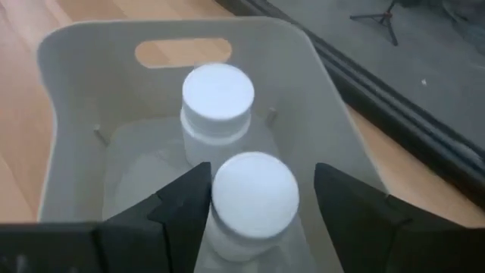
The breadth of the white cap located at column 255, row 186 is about 0.034 meters.
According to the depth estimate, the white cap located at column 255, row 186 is 0.099 meters from the camera.
